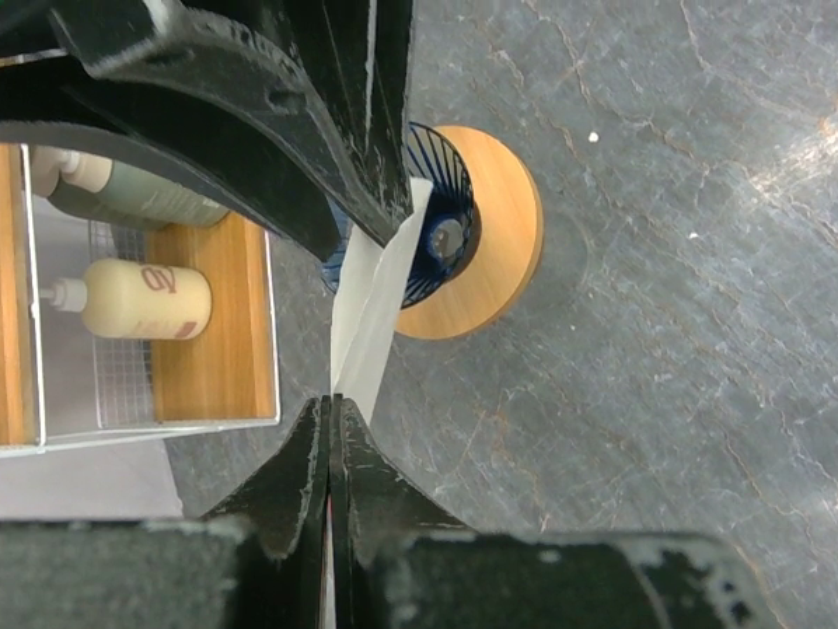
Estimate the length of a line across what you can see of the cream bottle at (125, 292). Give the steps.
Physical size ≈ 7.4 cm
Edge pixels: (124, 338), (127, 261)
Size in pixels = √((127 − 124)² + (338 − 261)²) = 77 px
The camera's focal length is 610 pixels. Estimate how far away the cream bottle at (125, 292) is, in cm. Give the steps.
Depth = focal length × physical size ÷ size in pixels = 610 × 7.4 ÷ 77 = 58.6 cm
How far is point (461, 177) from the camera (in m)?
0.281
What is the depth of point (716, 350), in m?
0.382
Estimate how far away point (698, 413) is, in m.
0.388
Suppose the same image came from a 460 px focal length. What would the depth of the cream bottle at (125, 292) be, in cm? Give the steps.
Depth = focal length × physical size ÷ size in pixels = 460 × 7.4 ÷ 77 = 44.2 cm
